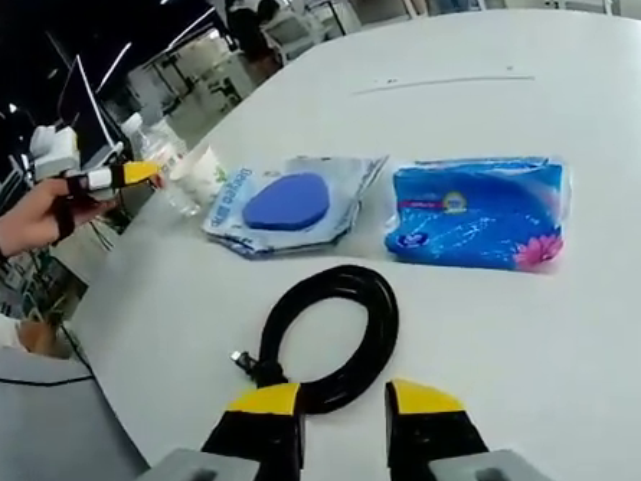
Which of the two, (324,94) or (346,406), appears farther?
(324,94)

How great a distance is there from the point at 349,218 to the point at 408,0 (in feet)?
7.008

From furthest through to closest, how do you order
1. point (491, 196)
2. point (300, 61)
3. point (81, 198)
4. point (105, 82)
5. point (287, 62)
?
point (105, 82) > point (287, 62) > point (300, 61) > point (81, 198) > point (491, 196)

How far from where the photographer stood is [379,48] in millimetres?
625

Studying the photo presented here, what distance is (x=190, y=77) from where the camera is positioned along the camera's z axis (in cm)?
428.2

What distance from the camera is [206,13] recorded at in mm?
3779

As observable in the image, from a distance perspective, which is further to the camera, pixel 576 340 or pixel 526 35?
pixel 526 35

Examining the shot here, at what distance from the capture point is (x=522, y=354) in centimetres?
13.2

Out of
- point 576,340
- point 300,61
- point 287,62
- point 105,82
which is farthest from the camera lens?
point 105,82

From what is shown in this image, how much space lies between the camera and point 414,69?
44.3 centimetres

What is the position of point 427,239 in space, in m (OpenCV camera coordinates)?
(0.075, -0.001, 0.206)

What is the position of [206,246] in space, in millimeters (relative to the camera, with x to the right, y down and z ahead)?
(-139, 7, 355)

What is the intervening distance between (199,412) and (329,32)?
11.289ft

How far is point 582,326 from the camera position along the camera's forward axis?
0.396ft

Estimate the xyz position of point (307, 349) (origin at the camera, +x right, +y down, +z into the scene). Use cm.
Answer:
(-0.9, 7.5, 20.2)

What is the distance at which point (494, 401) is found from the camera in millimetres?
125

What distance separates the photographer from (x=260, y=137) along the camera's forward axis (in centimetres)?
51.7

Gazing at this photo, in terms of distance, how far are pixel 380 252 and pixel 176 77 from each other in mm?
5532

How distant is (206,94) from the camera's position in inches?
171.09

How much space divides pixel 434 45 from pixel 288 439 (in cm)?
68.3

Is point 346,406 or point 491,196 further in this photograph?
point 491,196

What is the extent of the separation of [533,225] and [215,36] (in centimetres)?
544.8

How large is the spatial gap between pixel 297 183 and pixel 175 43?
5.544 meters
